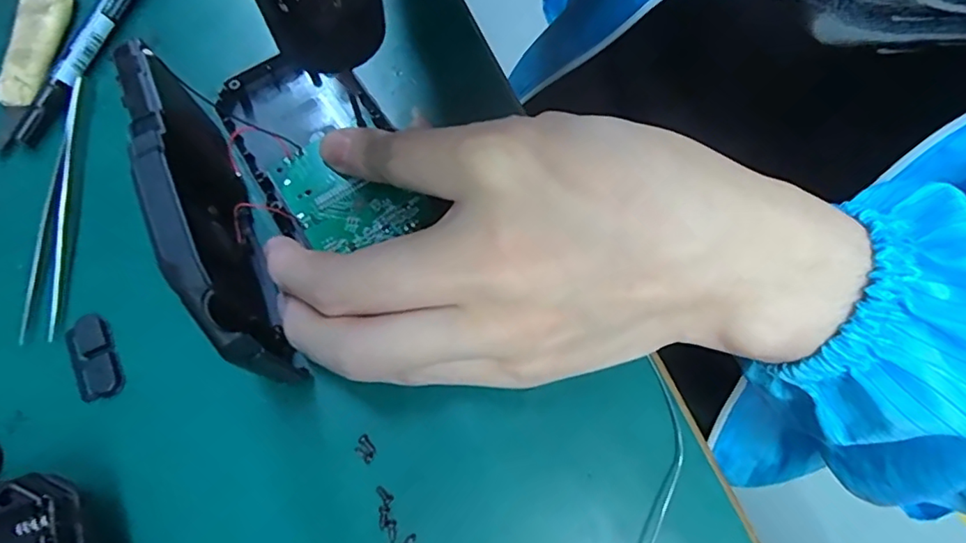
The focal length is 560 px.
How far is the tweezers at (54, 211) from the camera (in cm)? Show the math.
Opposite edges: (81, 78), (20, 343)
Real span across the view ≈ 10.2 cm
Span in the image = √((81 − 20)² + (343 − 78)²) = 272 px
Depth = focal length × real span / span in the image = 560 × 10.2 / 272 = 21.0 cm
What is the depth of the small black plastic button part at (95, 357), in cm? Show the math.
Opposite edges: (82, 316), (105, 398)
Real span across the view ≈ 2.9 cm
Span in the image = √((105 − 82)² + (398 − 316)²) = 85 px
Depth = focal length × real span / span in the image = 560 × 2.9 / 85 = 19.1 cm
